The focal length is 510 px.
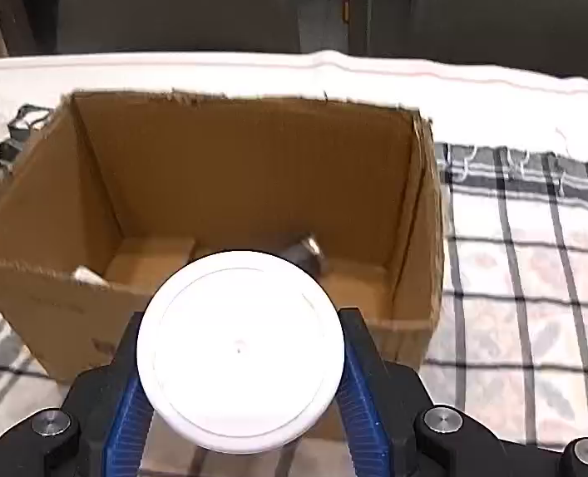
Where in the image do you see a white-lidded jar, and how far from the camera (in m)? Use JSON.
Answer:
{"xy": [240, 352], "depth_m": 0.094}

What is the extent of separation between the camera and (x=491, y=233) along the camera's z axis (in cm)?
42.3

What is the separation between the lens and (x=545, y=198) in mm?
453

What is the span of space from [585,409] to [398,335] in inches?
8.64

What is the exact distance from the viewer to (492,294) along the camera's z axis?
1.247ft

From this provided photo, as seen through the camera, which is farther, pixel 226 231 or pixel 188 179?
pixel 226 231

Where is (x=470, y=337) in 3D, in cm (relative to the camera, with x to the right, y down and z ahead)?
(12.9, 7.4, 35.5)

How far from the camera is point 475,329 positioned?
35.9cm

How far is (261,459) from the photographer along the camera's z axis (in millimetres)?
299

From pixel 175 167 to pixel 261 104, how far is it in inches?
3.34

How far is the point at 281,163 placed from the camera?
329mm

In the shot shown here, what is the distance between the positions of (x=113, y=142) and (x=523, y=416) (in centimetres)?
34.0

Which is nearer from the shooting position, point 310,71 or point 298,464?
point 298,464

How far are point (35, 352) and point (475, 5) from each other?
2.208 feet

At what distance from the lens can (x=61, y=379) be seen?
0.32 meters

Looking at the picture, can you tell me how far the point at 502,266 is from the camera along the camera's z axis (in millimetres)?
398

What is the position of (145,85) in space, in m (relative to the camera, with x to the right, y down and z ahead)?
(-0.186, -0.193, 0.608)

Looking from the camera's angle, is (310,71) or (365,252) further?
(310,71)
